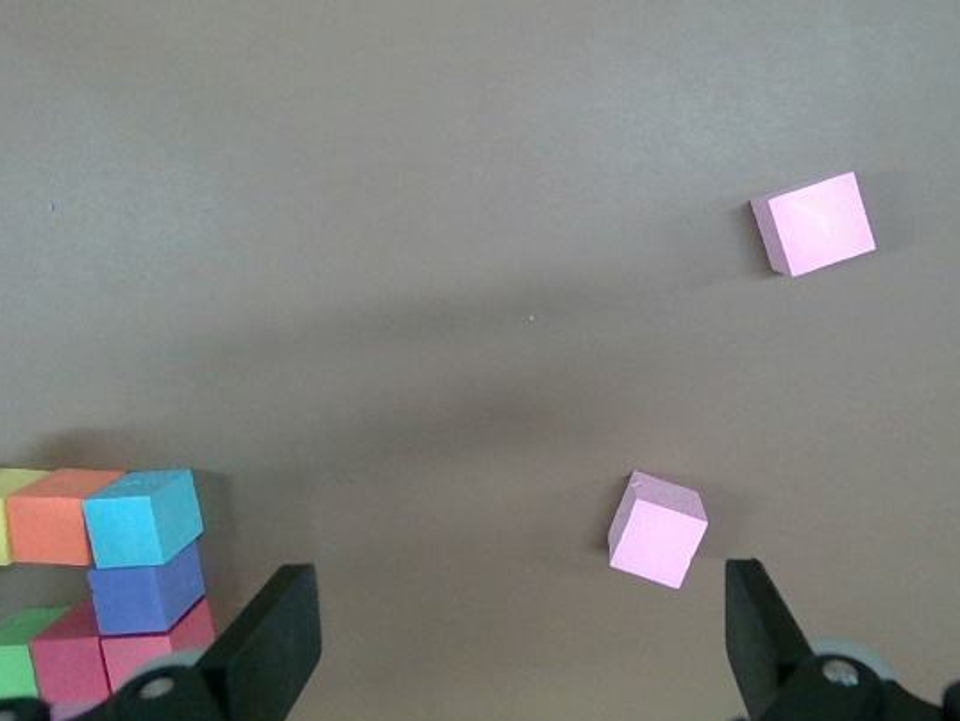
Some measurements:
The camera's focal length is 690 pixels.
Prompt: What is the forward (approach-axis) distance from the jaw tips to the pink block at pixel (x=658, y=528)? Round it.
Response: Looks like 0.36 m.

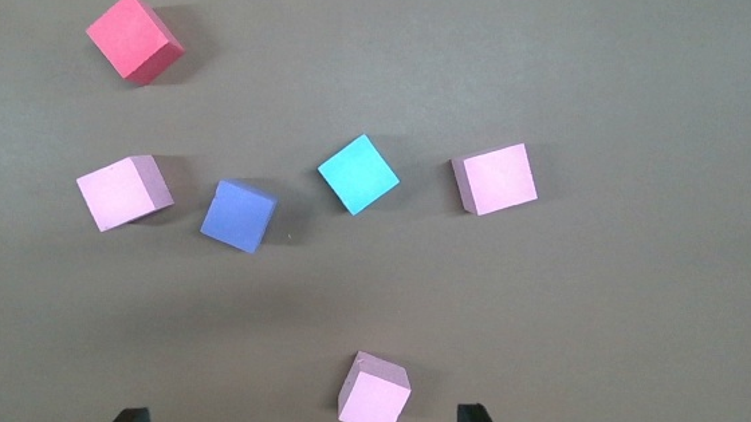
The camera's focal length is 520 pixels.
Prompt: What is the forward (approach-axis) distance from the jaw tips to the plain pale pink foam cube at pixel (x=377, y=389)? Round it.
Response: Looks like 0.37 m.

